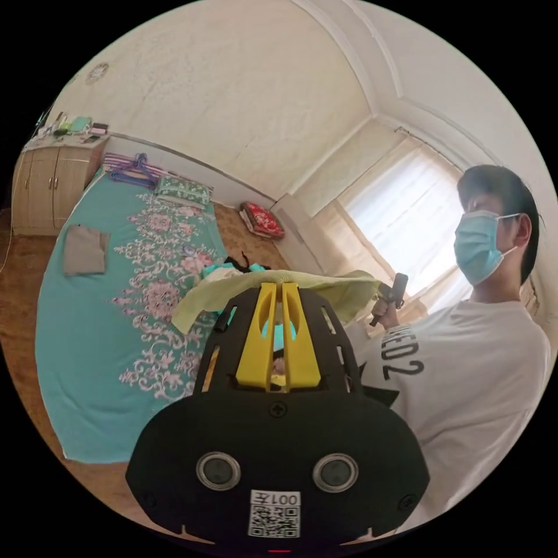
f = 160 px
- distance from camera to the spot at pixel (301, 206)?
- The camera is 7ft from the spot at pixel (301, 206).
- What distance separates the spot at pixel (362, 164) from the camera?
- I'd say 5ft.
